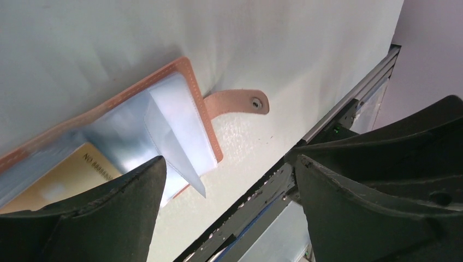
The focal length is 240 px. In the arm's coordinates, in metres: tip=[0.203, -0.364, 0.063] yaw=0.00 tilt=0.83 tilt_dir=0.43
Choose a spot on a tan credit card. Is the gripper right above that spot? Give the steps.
Tan credit card: pixel (82, 169)
Spot straight below the gripper: (188, 132)
Error right in the image ≈ -0.072 m
Error up in the image ≈ 0.013 m, ignoring height (the point only appears below the landing spot because of the viewpoint)
Image right, in the arm's axes = (cos(yaw), sin(yaw)) = (cos(0.00), sin(0.00)) = (1.000, 0.000)
Image up, in the arm's axes = (-sin(yaw), cos(yaw)) = (0.000, 1.000)
Move = error right × image right + error up × image up = -0.072 × (1.000, 0.000) + 0.013 × (0.000, 1.000) = (-0.072, 0.013) m
New position = tip + move = (0.203, -0.364) + (-0.072, 0.013) = (0.131, -0.351) m
Distance to move = √((-0.072)² + 0.013²) = 0.073 m
Lined up (within 0.02 m)? 0.073 ≥ 0.02, so no
